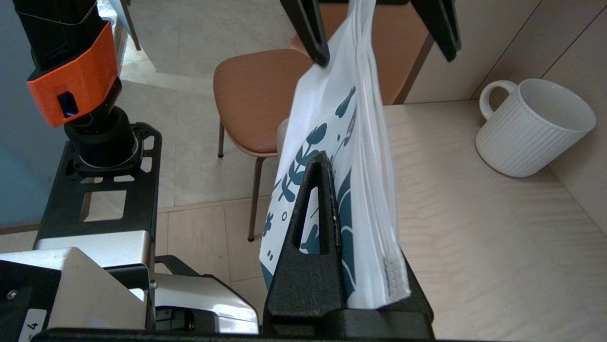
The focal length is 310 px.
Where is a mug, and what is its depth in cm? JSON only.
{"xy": [531, 126], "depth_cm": 34.1}
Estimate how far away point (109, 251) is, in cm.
41.2
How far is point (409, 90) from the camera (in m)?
0.44
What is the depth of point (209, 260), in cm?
104.2
